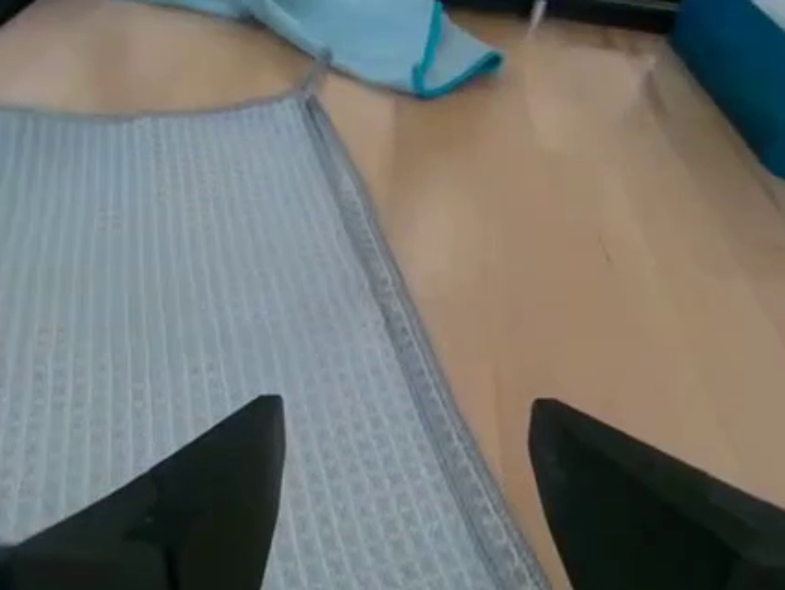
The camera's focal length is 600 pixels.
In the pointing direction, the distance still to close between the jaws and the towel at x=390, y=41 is 38.7 cm.
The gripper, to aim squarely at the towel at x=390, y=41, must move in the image up.
